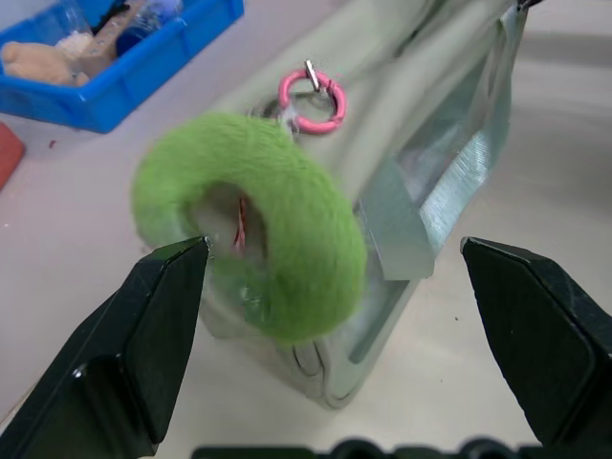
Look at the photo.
Say which is nearer to the lens: the surface at (120, 334) or the green plush keychain seen at (253, 229).
Answer:
The surface at (120, 334).
If I'm looking through this camera, how far away is the surface at (185, 41)? No need to be exact. Write numbers in words.
Answer:
Forty-nine centimetres.
How far into the scene is the surface at (533, 323), counting from the camera? No need to be exact. Write numbers in words.
Answer:
Seven centimetres.
